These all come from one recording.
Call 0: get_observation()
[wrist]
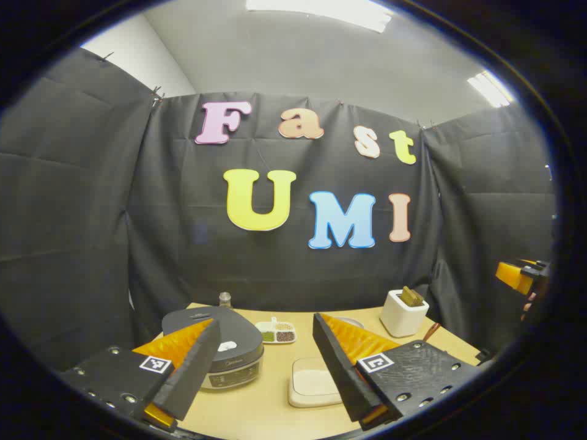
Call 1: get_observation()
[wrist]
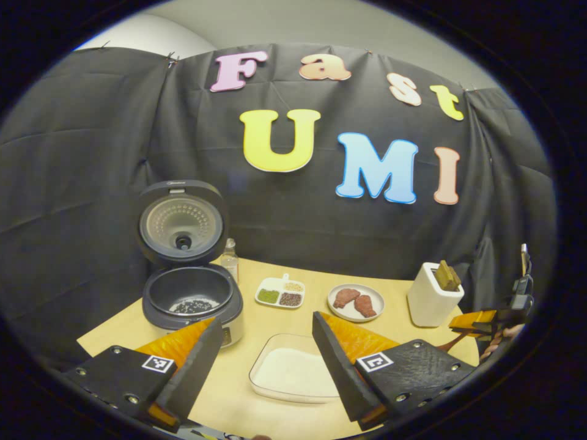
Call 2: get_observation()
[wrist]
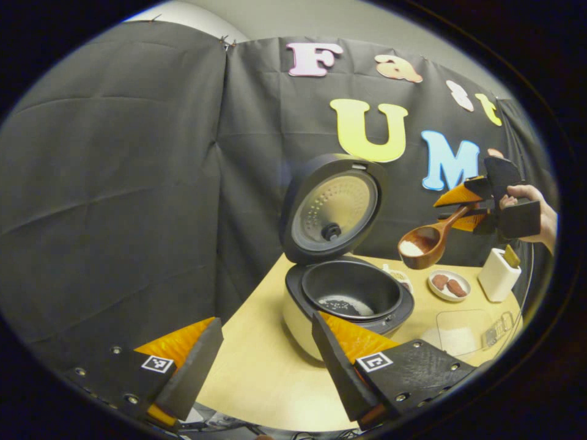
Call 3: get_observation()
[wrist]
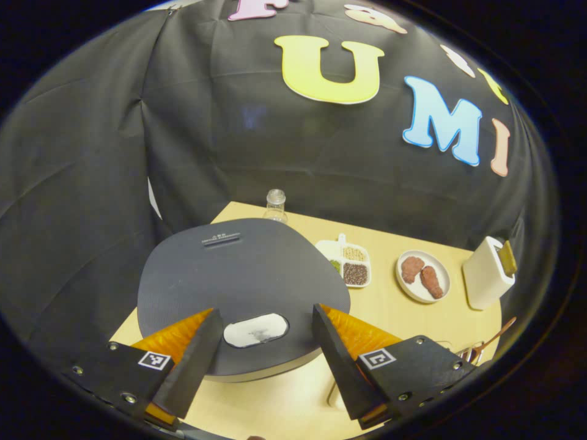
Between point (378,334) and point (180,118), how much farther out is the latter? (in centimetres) 45.3 centimeters
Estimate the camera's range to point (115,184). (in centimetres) 49.0 centimeters
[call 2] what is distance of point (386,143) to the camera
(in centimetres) 73.5 centimeters
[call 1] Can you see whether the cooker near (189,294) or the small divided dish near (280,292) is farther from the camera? the small divided dish
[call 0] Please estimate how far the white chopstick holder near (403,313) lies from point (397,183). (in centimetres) 84.4 centimeters
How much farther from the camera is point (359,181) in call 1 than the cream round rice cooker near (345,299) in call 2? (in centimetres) 33.5 centimeters
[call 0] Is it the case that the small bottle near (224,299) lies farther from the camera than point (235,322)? yes
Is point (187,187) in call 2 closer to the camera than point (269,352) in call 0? no
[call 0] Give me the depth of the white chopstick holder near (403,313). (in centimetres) 62.0 centimeters
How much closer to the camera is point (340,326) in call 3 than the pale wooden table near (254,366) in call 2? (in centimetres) 16.9 centimeters
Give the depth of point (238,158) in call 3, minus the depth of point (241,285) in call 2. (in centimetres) -41.5 centimeters
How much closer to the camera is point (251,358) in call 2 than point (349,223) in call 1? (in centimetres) 54.0 centimeters
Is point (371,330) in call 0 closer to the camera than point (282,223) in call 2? no
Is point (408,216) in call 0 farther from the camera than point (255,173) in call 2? yes
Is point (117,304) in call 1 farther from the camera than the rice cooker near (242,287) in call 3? yes
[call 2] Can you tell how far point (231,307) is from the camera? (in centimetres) 106.4 centimeters
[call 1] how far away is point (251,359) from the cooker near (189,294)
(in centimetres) 28.3 centimeters
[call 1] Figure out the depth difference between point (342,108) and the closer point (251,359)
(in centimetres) 36.8 centimeters
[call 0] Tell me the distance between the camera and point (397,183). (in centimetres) 108.4 centimeters
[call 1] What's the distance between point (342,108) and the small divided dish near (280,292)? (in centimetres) 91.4 centimeters
